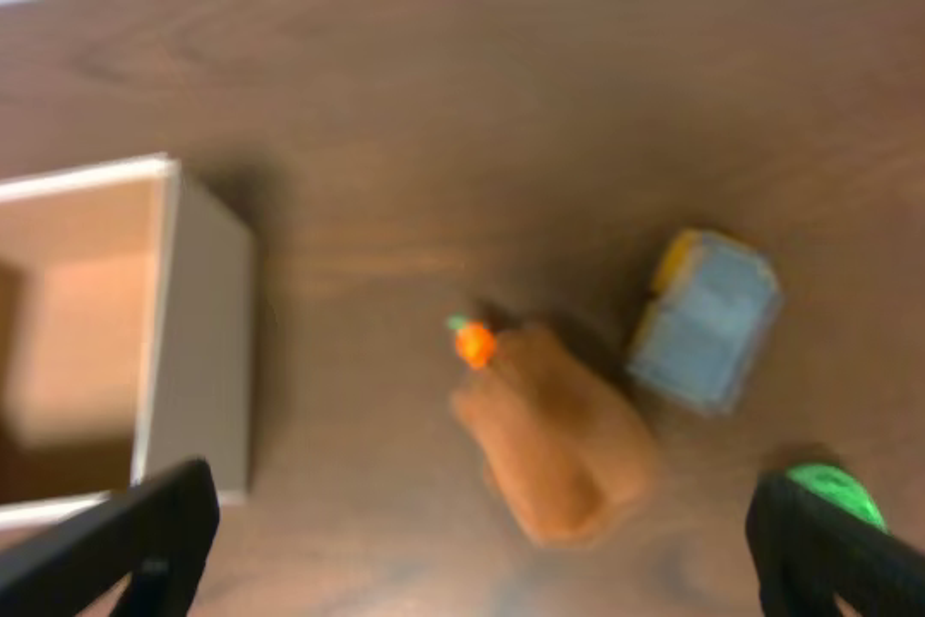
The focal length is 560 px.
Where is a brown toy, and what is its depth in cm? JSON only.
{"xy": [560, 427], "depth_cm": 26.4}
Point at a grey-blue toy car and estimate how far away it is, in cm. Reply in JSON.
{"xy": [710, 323], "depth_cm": 27.8}
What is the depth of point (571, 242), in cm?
37.7
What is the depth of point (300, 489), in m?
0.34
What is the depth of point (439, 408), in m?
0.35
